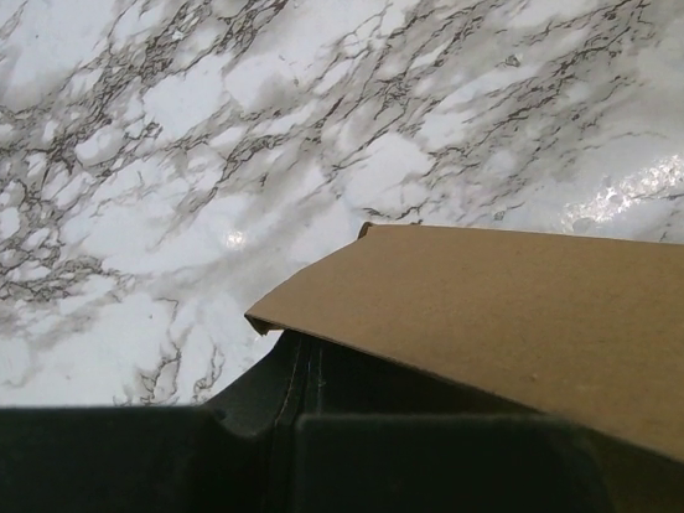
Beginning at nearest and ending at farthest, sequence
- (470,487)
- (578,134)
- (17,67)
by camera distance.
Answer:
(470,487)
(578,134)
(17,67)

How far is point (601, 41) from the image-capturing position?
206 mm

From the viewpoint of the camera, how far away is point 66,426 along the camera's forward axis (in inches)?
1.27

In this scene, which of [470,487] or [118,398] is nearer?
[470,487]

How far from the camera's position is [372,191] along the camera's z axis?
0.770ft

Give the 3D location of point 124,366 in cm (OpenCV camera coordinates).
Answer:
(-12.6, 6.3, 27.6)

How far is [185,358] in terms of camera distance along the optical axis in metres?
0.262

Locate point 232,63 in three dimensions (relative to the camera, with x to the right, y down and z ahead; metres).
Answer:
(-0.062, -0.108, 0.273)

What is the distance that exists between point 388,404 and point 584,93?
0.602ft

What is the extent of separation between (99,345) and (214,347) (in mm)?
82

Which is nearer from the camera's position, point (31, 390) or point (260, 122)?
point (260, 122)

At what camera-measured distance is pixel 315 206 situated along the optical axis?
24.4cm

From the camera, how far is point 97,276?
291 mm

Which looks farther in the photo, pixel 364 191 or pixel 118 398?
pixel 118 398

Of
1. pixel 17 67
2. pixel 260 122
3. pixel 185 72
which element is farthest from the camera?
pixel 17 67

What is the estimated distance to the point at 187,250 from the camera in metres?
0.270

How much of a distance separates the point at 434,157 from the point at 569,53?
0.071 meters

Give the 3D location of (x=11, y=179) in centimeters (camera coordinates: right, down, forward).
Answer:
(-22.8, -5.3, 32.9)

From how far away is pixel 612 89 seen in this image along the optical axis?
20.2cm

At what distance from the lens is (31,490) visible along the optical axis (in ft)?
0.097

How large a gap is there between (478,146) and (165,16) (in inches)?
8.26

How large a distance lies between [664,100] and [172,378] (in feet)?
0.873

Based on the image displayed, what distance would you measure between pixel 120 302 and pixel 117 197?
0.210 feet
